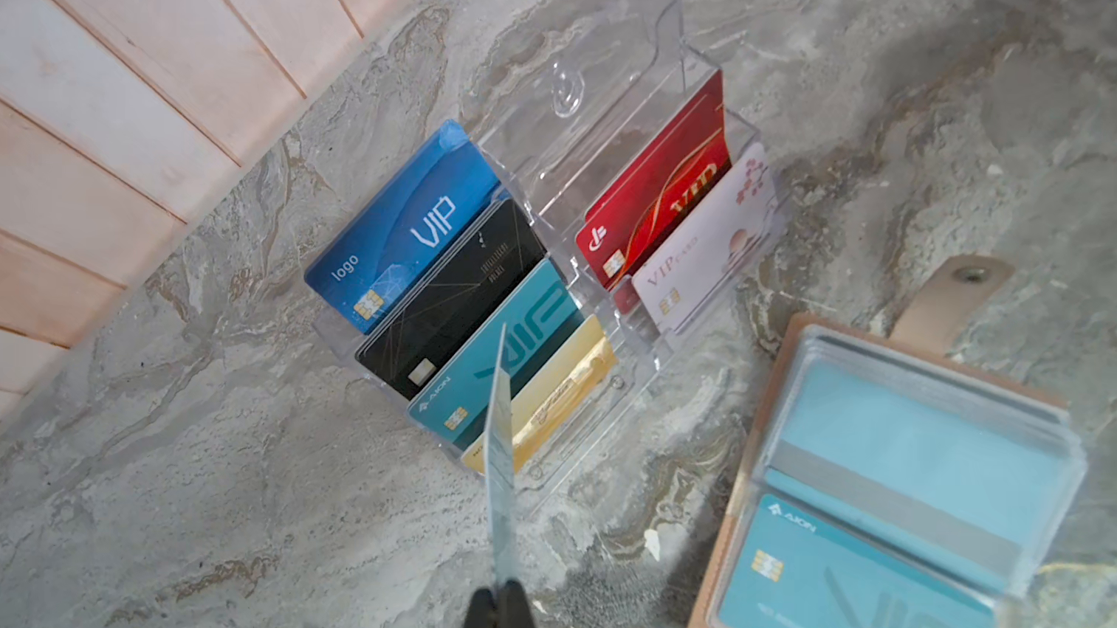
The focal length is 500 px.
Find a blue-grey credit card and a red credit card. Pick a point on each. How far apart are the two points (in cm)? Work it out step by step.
Blue-grey credit card: pixel (395, 237), depth ≈ 20.7 cm
Red credit card: pixel (681, 164), depth ≈ 22.8 cm
Gap across the image ≈ 13.1 cm
Depth gap = 22.8 − 20.7 = 2.1 cm
Distance = √(gap across the image² + depth gap²) = √(13.1² + 2.1²) = 13.3 cm
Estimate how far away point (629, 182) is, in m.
0.218
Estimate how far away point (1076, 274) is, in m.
0.224
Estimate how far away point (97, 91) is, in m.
0.332
